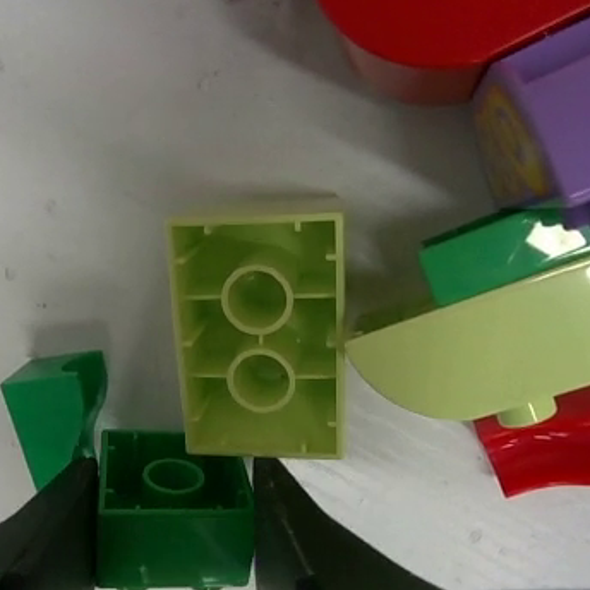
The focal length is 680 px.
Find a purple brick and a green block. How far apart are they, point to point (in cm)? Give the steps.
Purple brick: at (589, 119), depth ≈ 7.1 cm
Green block: at (174, 530), depth ≈ 12.7 cm
Gap in the image plane ≈ 7.3 cm
Depth gap = 12.7 − 7.1 = 5.6 cm
Distance = √(gap in the image plane² + depth gap²) = √(7.3² + 5.6²) = 9.2 cm
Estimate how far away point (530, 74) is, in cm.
8.0
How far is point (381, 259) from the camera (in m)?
0.137
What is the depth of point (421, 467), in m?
0.153
